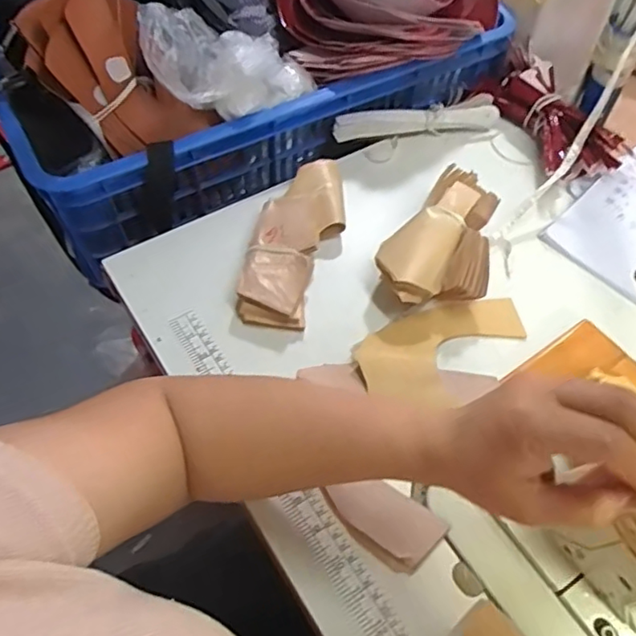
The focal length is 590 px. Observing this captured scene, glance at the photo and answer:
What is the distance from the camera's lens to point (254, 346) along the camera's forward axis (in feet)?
1.74

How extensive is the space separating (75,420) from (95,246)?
339 millimetres

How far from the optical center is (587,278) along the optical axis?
58.6cm

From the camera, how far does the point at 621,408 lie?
274 mm

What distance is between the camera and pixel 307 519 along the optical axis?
1.473 feet

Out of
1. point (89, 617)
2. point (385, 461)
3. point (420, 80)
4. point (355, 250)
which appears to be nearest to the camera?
point (89, 617)

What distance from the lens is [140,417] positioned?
0.36m

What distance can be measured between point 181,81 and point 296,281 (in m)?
0.23

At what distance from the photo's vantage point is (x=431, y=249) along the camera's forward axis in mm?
534

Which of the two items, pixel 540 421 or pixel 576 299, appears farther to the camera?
pixel 576 299

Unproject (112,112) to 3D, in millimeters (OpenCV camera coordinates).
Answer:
(-203, -203, 582)

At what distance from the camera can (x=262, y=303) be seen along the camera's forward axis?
0.53m

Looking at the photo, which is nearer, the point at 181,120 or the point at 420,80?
the point at 181,120

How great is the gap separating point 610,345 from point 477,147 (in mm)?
297

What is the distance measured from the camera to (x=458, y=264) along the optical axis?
20.76 inches

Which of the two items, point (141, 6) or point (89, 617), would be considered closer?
point (89, 617)

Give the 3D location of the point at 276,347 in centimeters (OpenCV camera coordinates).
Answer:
(-3.7, 2.6, 52.9)

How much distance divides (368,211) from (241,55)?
20.2 centimetres

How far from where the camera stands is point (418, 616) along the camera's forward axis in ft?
1.36

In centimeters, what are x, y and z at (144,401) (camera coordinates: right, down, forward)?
(-11.0, 5.3, 37.4)

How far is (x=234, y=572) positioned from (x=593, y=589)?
1.199 ft

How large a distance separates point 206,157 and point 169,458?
35.6cm

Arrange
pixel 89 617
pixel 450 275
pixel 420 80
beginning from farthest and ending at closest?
1. pixel 420 80
2. pixel 450 275
3. pixel 89 617
